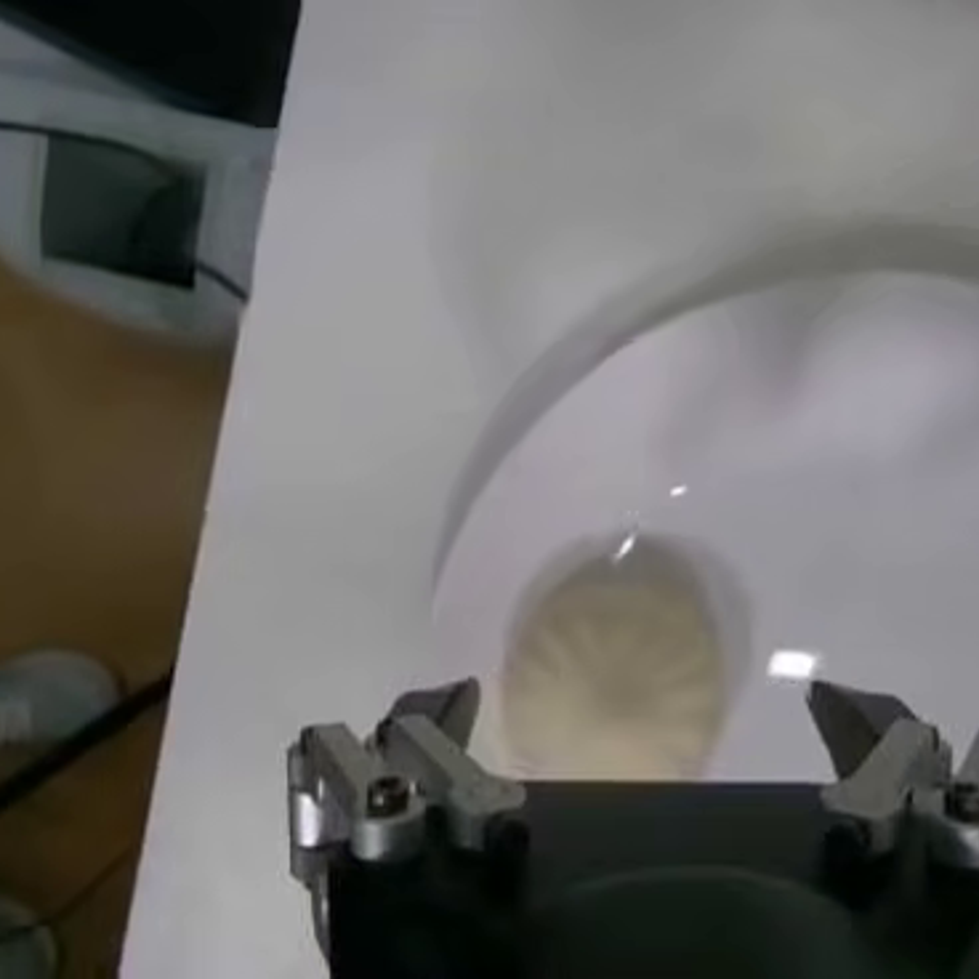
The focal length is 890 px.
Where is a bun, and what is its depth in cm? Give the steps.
Position in the image: (623, 653)
Endpoints: (504, 657), (722, 657)
Apparent span = 722 − 504 = 218 px
True span ≈ 7.4 cm
Depth = focal length × true span ÷ apparent span = 890 × 7.4 ÷ 218 = 30.2 cm
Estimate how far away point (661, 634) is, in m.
0.29
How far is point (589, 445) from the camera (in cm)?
30.5
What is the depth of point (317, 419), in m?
0.33
